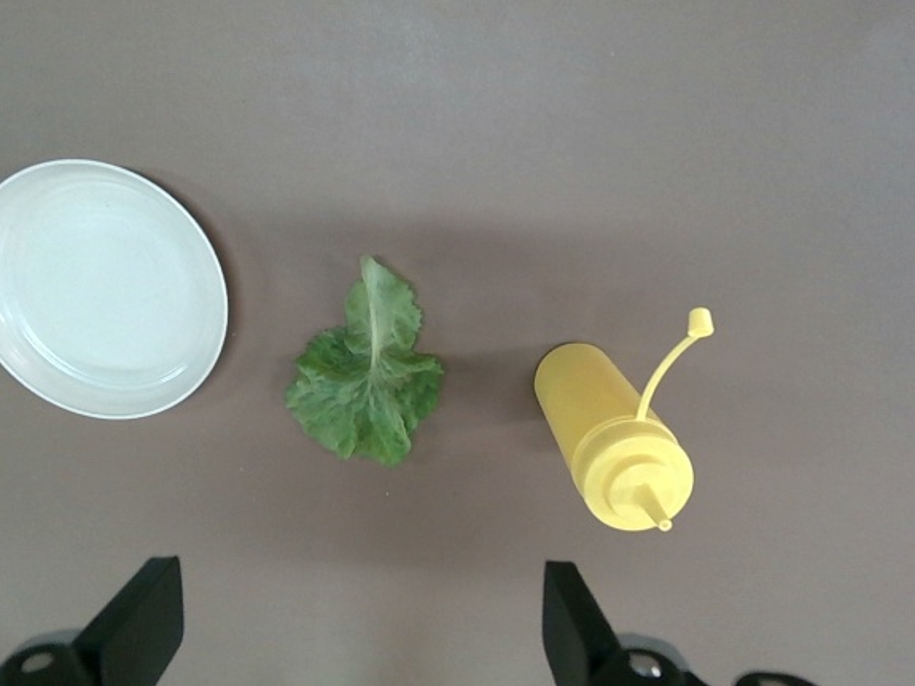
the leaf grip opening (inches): 4
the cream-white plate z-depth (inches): 19
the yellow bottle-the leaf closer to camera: yellow bottle
